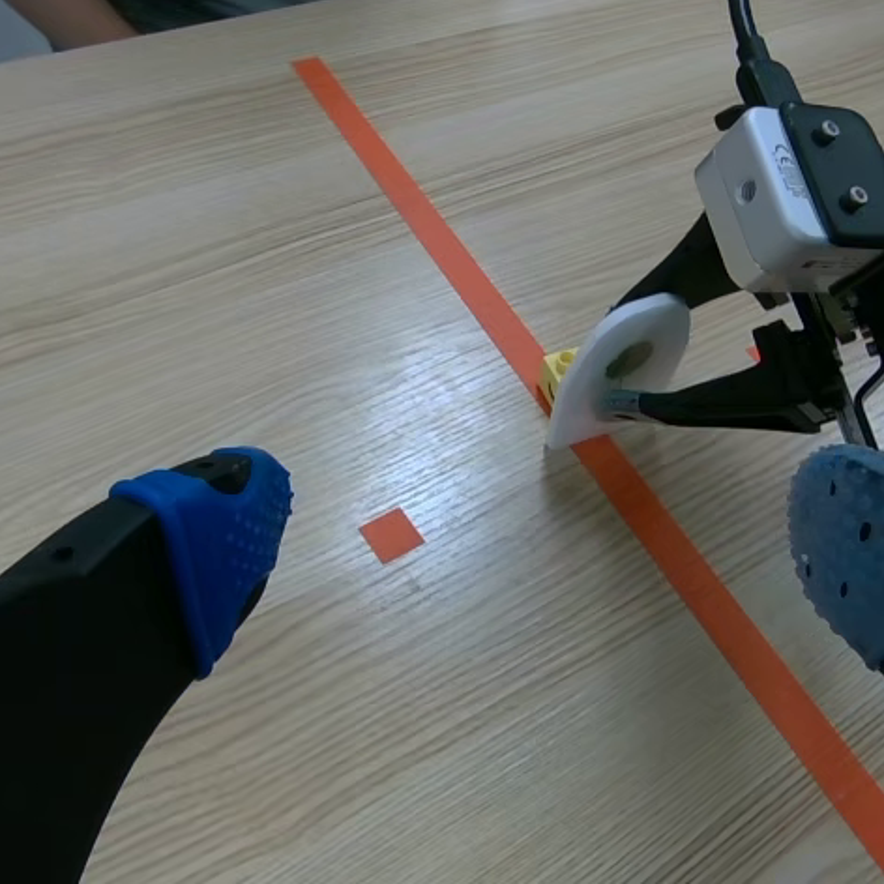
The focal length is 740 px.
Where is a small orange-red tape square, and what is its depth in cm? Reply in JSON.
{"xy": [390, 536], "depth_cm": 30.4}
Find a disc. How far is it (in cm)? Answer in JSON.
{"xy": [632, 351], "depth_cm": 29.1}
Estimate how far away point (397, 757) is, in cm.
26.0
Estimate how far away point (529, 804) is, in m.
0.26
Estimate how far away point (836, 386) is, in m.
0.24
